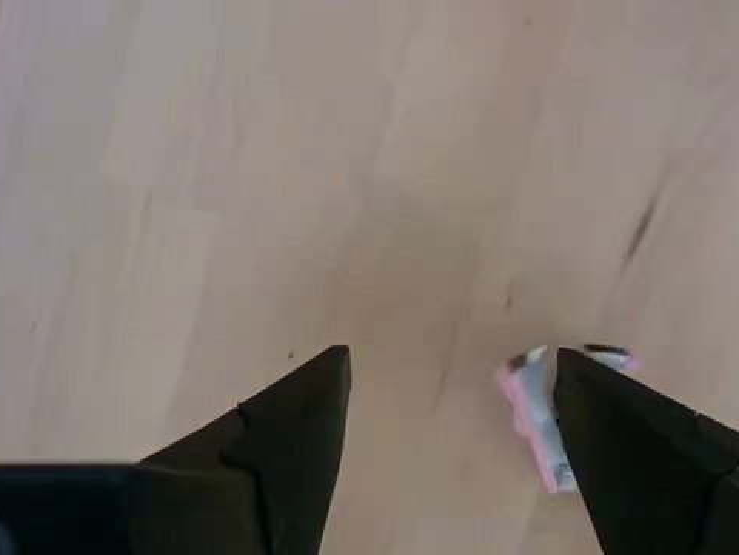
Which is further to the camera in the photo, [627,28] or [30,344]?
[30,344]

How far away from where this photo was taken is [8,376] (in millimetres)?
197

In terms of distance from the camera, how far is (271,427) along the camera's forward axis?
6.9cm

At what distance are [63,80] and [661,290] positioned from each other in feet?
0.758

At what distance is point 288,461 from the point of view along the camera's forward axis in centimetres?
6.9

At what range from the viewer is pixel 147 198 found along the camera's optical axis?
0.188 meters

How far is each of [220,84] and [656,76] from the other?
15.6 centimetres

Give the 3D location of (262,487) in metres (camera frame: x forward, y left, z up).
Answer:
(0.061, 0.013, -0.025)

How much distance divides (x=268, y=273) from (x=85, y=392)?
8.4cm

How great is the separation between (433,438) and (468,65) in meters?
0.138

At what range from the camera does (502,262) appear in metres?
0.181

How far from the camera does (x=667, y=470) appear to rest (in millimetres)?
64

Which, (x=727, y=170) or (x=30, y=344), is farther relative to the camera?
(x=30, y=344)

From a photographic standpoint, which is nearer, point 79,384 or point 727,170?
point 727,170

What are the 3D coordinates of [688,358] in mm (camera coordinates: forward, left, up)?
(179, -121, -31)

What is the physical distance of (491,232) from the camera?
180 millimetres

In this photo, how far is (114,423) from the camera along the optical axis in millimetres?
196

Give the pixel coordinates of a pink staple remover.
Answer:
[551, 424]
